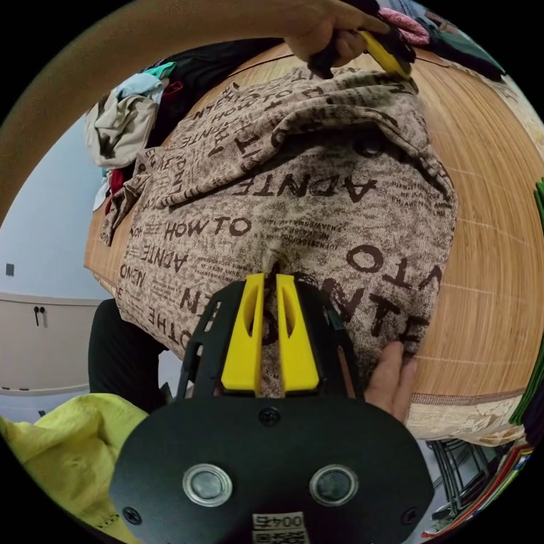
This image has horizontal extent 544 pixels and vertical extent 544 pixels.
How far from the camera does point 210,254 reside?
238 millimetres

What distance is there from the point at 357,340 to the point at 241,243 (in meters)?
0.17

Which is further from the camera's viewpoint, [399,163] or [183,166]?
[183,166]

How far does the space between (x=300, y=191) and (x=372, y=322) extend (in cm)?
16.0

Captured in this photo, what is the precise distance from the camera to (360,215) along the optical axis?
0.16 m

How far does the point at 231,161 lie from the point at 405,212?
254 mm

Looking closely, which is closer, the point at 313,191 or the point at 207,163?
the point at 313,191

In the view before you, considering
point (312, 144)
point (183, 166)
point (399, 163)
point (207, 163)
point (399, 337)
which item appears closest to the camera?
point (399, 337)

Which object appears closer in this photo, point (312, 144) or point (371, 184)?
point (371, 184)

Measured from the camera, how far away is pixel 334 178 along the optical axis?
17.7cm

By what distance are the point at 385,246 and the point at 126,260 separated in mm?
556

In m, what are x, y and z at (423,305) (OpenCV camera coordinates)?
(0.124, 0.025, 0.110)

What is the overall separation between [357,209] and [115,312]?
631 millimetres

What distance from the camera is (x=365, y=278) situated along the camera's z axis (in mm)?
149

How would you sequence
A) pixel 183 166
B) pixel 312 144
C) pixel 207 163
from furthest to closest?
pixel 183 166 > pixel 207 163 > pixel 312 144

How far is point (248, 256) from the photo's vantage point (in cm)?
21.2

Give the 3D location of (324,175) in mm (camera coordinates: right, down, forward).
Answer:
(61, -113, 184)

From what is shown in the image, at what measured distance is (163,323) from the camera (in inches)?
10.37

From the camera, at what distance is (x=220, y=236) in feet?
0.78

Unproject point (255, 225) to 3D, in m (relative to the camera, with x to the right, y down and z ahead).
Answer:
(-0.021, -0.058, 0.215)

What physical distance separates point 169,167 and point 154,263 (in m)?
0.25

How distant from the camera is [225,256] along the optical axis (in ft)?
0.75

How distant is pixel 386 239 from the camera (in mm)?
144
